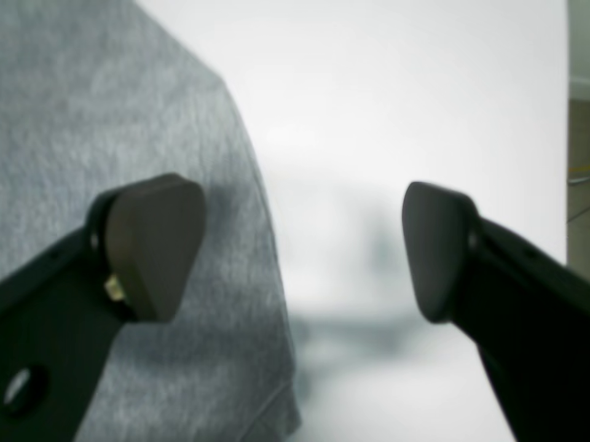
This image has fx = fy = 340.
* **the point at (44,203) z distance from camera:** 16.9 cm.
* **camera-to-point at (311,48) distance:** 18.8 cm.
* **the point at (536,56) depth from viewpoint:** 20.2 cm.
* **depth at the point at (581,209):** 99.5 cm.
